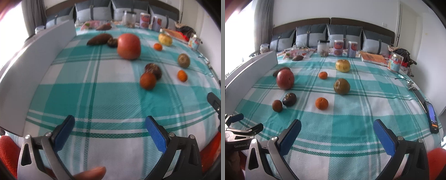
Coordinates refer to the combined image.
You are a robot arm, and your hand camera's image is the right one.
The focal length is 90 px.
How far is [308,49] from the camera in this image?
1036 mm

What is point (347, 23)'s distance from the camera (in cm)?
105.7

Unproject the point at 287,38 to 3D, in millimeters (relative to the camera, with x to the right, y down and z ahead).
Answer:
(-861, -995, 1071)

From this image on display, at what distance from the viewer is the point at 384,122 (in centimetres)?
18.5

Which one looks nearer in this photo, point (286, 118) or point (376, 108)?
point (286, 118)

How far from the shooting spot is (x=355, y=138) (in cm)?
15.5

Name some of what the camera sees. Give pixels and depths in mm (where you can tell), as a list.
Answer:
- big red fruit (285,79): 224 mm
- teal checked bedspread (349,117): 195 mm
- green-brown fruit (341,86): 234 mm
- book (373,59): 536 mm
- small brown fruit (277,105): 174 mm
- phone (432,117)

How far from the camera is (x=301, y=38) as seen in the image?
42.58 inches

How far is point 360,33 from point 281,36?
1401 mm

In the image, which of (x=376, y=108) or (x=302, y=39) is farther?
(x=302, y=39)

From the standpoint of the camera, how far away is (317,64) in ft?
1.384

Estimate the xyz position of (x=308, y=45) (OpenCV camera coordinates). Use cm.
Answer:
(-45.2, -80.0, 114.6)

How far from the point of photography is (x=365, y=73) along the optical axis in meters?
0.381

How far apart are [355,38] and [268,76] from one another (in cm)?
131.1

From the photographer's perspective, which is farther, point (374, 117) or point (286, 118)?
point (374, 117)

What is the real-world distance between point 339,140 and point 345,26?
1.498 metres

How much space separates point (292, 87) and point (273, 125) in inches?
5.87

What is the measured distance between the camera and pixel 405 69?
920 millimetres
